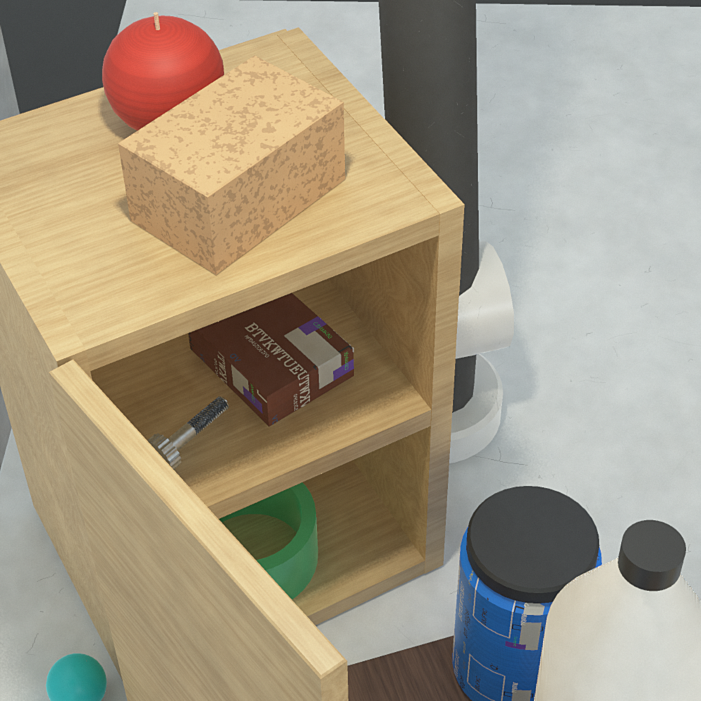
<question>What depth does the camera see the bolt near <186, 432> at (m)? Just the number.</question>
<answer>0.889</answer>
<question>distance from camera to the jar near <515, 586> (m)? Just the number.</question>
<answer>0.864</answer>
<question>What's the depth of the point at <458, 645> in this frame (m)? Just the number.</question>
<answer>0.954</answer>
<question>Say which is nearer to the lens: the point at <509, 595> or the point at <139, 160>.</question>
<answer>point at <139, 160></answer>
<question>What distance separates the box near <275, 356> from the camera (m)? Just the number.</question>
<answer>0.915</answer>
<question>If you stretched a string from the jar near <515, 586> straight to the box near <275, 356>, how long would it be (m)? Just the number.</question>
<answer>0.205</answer>
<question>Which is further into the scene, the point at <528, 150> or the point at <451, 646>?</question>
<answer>point at <528, 150></answer>
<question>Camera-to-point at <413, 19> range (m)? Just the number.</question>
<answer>0.905</answer>
